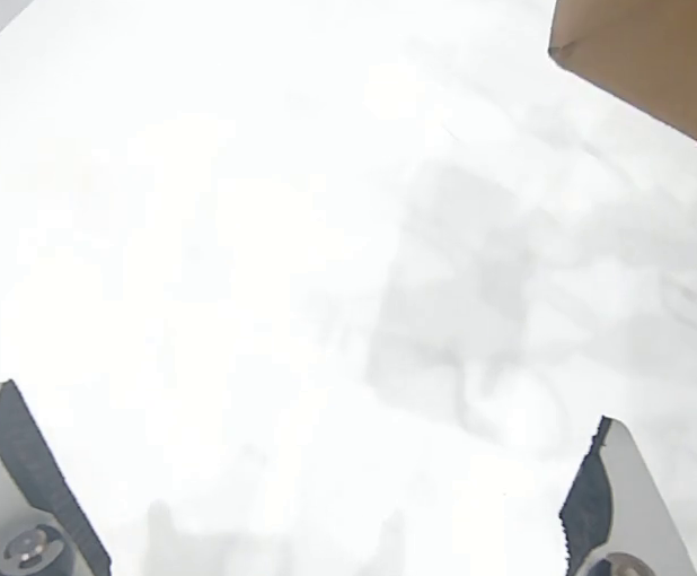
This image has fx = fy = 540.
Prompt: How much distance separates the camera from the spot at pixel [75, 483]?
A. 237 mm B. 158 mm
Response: A.

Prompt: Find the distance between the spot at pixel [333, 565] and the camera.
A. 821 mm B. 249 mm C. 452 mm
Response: B.

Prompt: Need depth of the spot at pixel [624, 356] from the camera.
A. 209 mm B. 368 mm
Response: B.

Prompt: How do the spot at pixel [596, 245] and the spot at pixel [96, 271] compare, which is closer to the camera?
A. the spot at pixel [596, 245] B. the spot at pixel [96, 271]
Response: B.

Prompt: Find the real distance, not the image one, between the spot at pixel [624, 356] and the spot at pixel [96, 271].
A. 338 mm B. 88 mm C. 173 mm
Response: A.

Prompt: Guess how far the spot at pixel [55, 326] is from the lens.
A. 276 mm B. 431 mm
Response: A.

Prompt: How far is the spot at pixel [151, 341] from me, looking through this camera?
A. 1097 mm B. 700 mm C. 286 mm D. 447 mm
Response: C.

